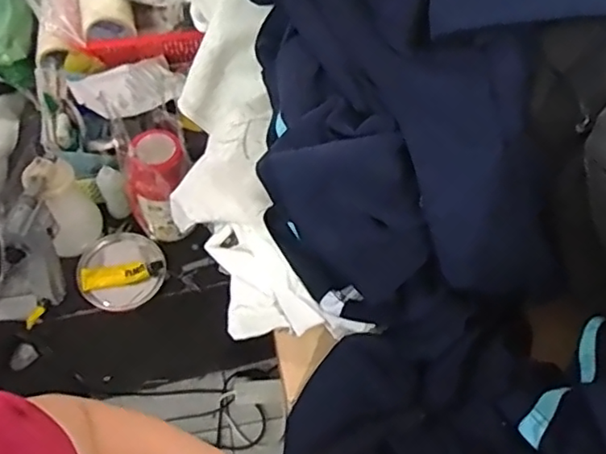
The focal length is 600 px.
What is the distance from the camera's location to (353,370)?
0.568m

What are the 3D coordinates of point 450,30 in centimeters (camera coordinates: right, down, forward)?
(11.9, -16.0, 48.3)

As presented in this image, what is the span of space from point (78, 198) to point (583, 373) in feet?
2.606

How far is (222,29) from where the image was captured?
0.755 metres

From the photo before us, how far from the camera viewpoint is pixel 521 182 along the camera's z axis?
0.532 meters

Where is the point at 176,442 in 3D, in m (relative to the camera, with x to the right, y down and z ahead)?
(-0.082, 0.140, 0.392)

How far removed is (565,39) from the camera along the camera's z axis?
1.595 ft

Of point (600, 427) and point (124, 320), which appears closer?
point (600, 427)

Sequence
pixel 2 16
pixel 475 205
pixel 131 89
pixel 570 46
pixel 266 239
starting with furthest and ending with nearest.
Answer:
pixel 2 16
pixel 131 89
pixel 266 239
pixel 475 205
pixel 570 46

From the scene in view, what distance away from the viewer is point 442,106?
514 millimetres

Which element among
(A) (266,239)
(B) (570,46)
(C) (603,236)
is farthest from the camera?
(A) (266,239)

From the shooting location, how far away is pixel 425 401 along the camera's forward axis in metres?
0.554

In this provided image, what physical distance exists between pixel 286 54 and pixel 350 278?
0.801 feet

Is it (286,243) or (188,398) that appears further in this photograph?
(188,398)

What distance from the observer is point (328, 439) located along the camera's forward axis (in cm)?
54.6

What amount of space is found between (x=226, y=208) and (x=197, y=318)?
0.819 metres

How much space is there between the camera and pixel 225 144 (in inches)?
26.42

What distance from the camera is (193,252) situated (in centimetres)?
104.0

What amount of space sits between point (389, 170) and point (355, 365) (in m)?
0.189

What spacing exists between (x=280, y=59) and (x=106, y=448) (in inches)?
16.48

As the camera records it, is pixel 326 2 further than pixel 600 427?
Yes

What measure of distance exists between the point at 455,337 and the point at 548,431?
11.7 centimetres

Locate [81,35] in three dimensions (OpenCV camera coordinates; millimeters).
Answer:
(-404, -352, 1106)
